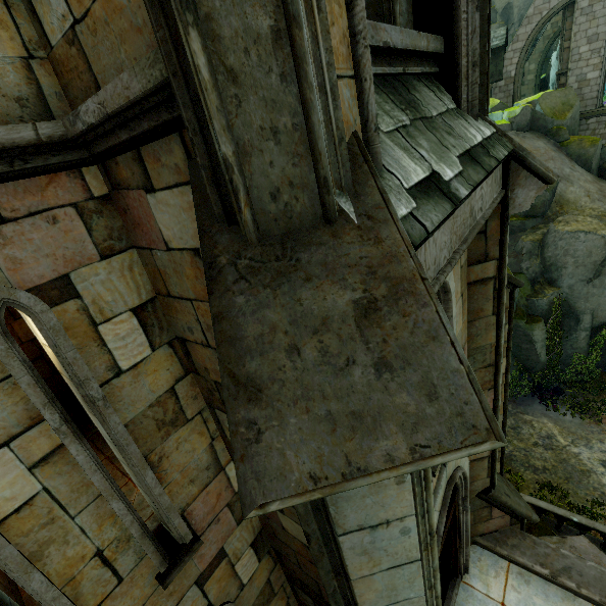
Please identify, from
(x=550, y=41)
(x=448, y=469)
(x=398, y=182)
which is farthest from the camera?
(x=550, y=41)

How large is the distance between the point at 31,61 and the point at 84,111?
2.21 feet

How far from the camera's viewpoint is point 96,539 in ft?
8.98

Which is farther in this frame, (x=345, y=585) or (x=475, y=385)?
(x=345, y=585)

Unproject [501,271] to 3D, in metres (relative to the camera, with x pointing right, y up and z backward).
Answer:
(2.69, 0.43, -4.50)

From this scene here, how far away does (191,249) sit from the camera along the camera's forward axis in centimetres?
224

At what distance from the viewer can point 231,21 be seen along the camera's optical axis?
1.15 meters

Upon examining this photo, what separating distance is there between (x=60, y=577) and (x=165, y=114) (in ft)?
11.4

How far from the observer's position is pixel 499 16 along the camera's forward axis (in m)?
40.6

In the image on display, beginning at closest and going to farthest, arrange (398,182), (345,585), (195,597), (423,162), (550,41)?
(398,182), (423,162), (345,585), (195,597), (550,41)

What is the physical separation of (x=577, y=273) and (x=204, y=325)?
19635 mm

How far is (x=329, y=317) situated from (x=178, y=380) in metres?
2.42

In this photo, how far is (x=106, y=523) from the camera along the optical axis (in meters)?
2.79

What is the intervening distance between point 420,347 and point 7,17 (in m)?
3.08

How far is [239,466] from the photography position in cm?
112

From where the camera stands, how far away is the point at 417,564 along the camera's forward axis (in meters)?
2.13

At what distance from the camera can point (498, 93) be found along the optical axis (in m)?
26.3

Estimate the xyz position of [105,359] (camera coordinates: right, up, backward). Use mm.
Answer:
(-1623, -463, -2644)

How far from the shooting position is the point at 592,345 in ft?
57.1

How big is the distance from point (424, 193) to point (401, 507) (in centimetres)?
184

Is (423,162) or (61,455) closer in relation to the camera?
(423,162)

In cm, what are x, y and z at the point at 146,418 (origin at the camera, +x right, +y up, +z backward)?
(-145, -106, -298)

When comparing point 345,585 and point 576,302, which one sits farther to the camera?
point 576,302
